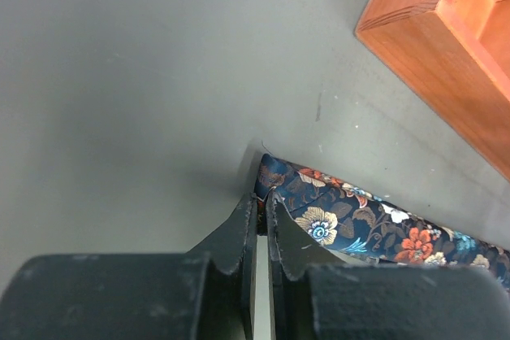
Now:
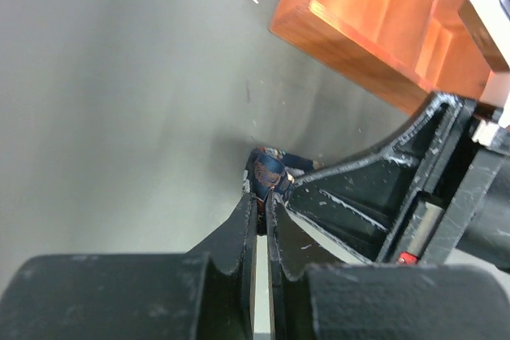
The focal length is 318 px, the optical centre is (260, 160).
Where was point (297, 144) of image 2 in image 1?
[366, 180]
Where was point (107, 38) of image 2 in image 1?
[156, 7]
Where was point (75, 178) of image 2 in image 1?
[81, 193]
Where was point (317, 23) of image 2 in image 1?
[434, 31]
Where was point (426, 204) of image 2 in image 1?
out of view
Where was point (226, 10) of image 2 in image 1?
[309, 0]
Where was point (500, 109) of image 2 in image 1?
out of view
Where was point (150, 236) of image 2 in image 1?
hidden
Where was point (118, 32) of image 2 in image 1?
[173, 1]
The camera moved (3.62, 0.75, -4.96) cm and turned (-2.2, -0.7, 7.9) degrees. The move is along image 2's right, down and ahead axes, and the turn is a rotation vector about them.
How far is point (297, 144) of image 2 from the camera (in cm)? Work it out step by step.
Same point in image 1: (366, 180)
Lens distortion: small
Corrected for the turn = (366, 180) rotated by (2.2, 0.7, -7.9) degrees = (371, 153)
Parallax in x = 371 - 297 = 74 px
Pixels from centre = 371 - 260 = 111 px
Depth = (focal length * move right - pixels from centre * move ahead) / parallax = (318 * 3.62 - 111 * (-4.96)) / 74 = (1151.16 - (-550.56)) / 74 = 1701.72 / 74 = 23.0 cm
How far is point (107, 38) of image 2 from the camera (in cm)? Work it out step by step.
Same point in image 1: (156, 7)
Lens distortion: small
Corrected for the turn = (156, 7) rotated by (2.2, 0.7, -7.9) degrees = (137, 8)
Parallax in x = 137 - 107 = 30 px
Pixels from centre = 137 - 260 = -123 px
Depth = (focal length * move right - pixels from centre * move ahead) / parallax = (318 * 3.62 - (-123) * (-4.96)) / 30 = (1151.16 - 610.08) / 30 = 541.08 / 30 = 18.0 cm
